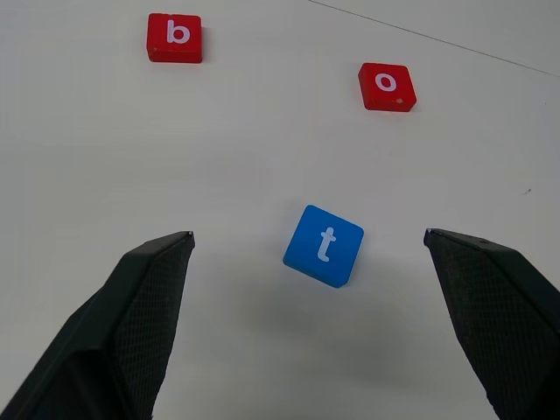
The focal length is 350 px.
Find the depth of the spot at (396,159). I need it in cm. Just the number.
20.7

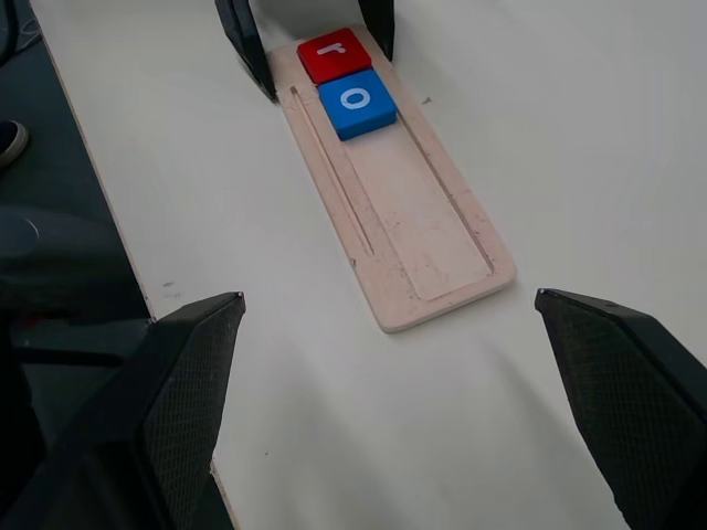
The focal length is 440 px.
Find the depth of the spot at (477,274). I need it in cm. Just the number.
19.6

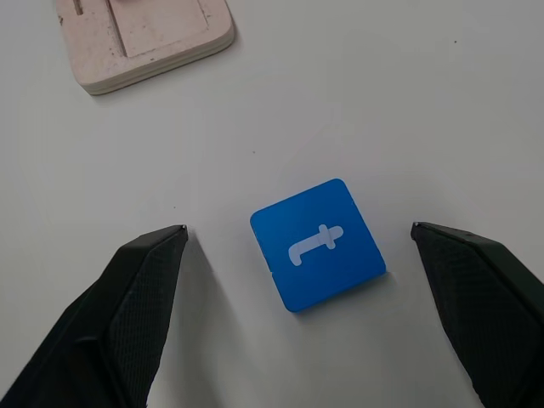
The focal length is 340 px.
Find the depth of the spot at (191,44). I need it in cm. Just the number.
12.9

